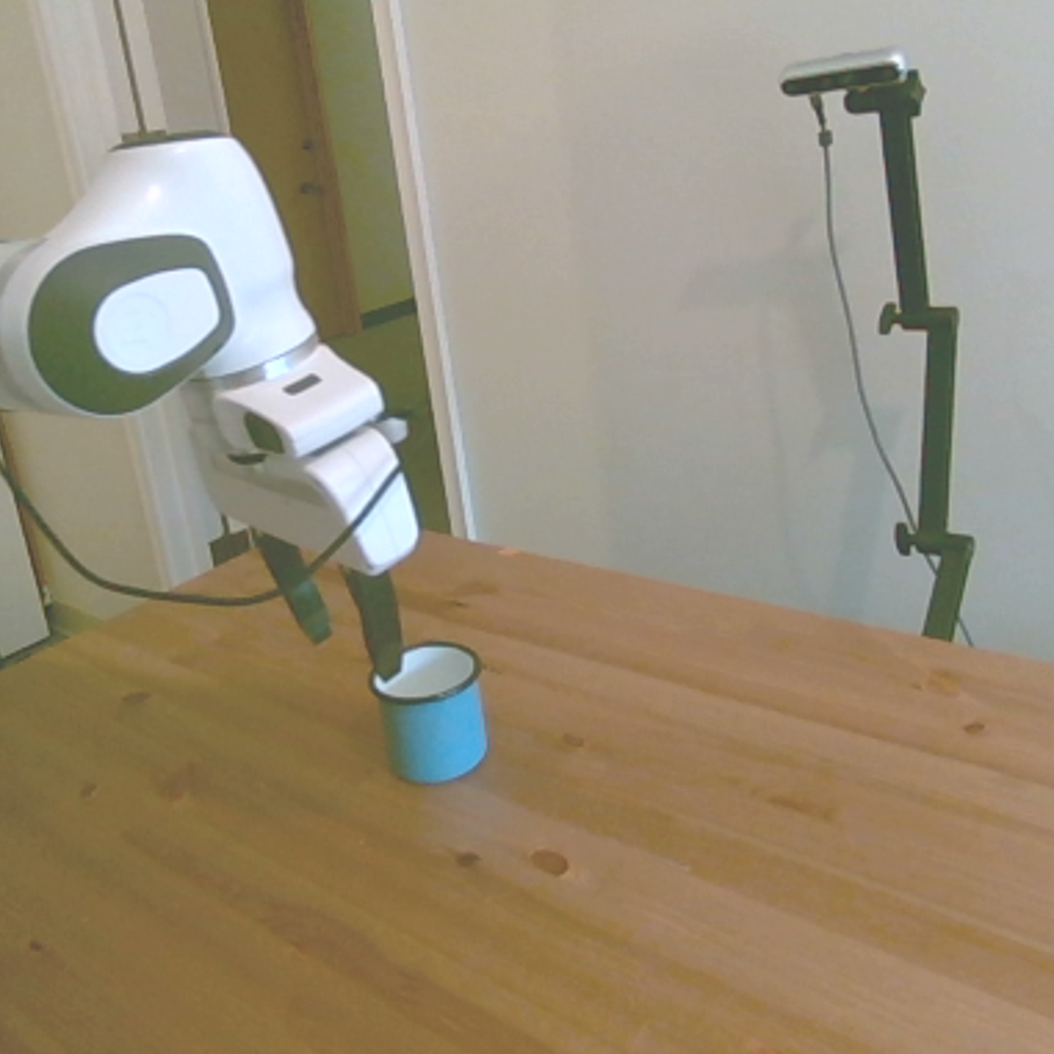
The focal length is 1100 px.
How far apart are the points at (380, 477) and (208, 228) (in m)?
0.16
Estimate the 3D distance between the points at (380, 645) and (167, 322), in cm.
25.4
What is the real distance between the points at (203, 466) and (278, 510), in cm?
9.1
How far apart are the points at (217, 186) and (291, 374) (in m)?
0.11
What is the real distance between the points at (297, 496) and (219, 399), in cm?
7.5
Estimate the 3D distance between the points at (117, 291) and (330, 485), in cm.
15.1
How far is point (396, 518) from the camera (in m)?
0.62
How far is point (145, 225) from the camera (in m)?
0.56
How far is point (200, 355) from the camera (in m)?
0.57
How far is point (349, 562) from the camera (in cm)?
65.1
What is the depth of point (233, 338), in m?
0.61
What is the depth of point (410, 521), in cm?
62.5
